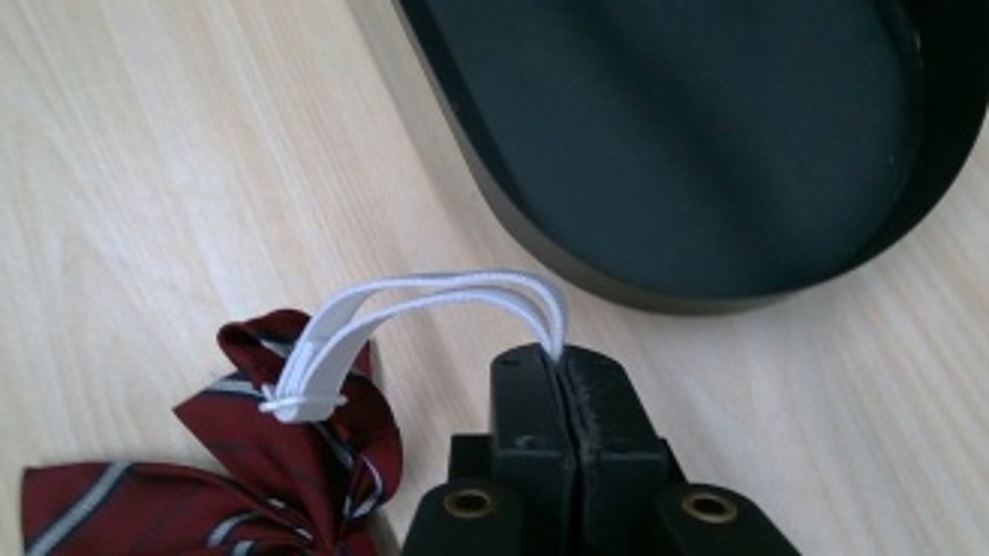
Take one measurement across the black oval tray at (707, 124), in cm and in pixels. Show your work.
Real size ≈ 14.4 cm
Edge pixels: (464, 151), (969, 151)
Apparent size = 969 − 464 = 505 px
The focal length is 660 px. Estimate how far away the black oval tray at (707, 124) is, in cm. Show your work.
Depth = focal length × real size ÷ apparent size = 660 × 14.4 ÷ 505 = 18.8 cm
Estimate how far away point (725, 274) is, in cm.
20.3
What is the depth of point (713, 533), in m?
0.065
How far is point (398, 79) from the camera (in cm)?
21.5
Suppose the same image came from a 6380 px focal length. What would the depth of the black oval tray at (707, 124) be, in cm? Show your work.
Depth = focal length × real size ÷ apparent size = 6380 × 14.4 ÷ 505 = 181.9 cm
